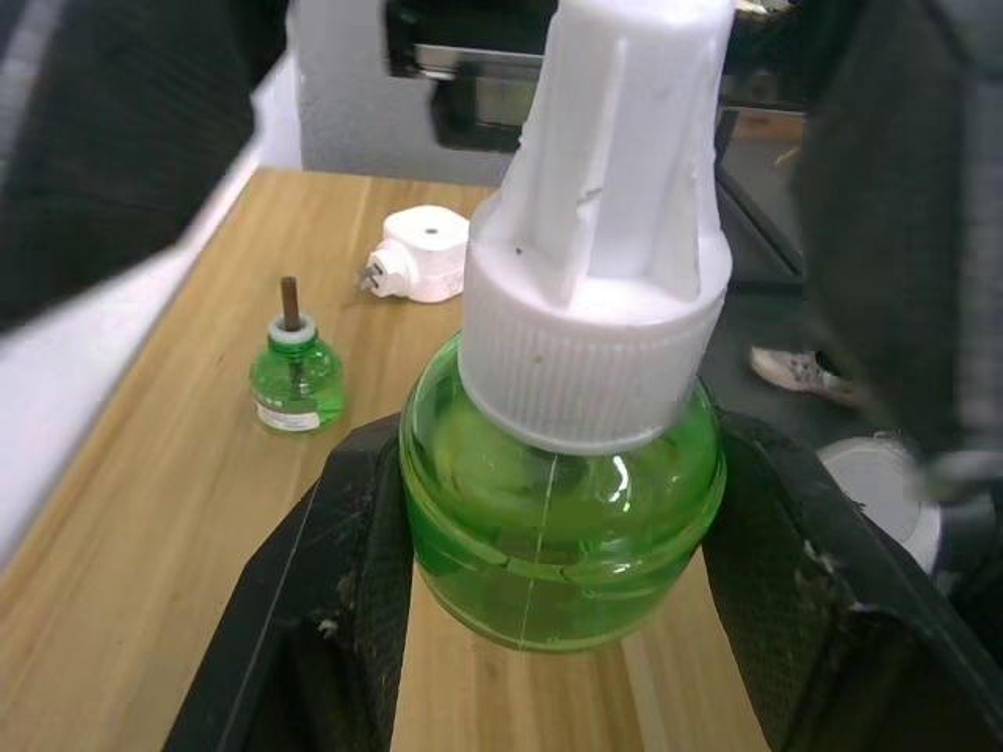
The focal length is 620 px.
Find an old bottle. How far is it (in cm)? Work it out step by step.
Location: (295, 378)
Edges: (257, 354), (337, 354)
Apparent size = 337 - 257 = 80 px
Real size: about 3.5 cm
Distance from the camera = focal length * real size / apparent size = 620 * 3.5 / 80 = 27.1 cm
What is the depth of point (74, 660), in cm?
21.1
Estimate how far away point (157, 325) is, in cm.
35.4
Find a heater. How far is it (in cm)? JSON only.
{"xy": [423, 253], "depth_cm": 37.6}
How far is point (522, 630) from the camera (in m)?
0.08
